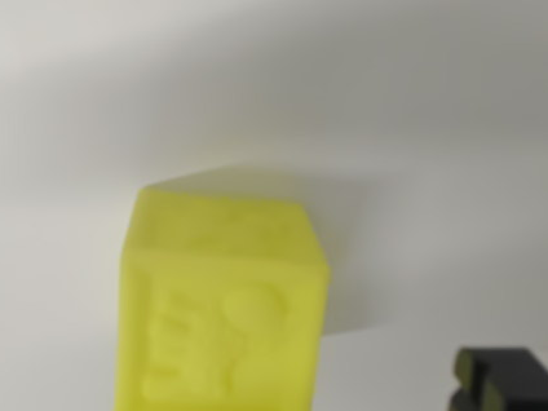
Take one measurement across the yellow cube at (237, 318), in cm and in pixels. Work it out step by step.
Actual span ≈ 5.2 cm
Endpoints: (120, 309), (320, 325)
Apparent span = √((320 − 120)² + (325 − 309)²) = 201 px
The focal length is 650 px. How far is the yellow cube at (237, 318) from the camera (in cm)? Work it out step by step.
Distance from the camera = focal length × actual span ÷ apparent span = 650 × 5.2 ÷ 201 = 16.8 cm
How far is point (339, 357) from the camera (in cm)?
23.0
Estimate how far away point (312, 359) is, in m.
0.176
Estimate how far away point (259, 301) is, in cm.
16.9
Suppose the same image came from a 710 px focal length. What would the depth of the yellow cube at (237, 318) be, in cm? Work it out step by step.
Distance from the camera = focal length × actual span ÷ apparent span = 710 × 5.2 ÷ 201 = 18.4 cm
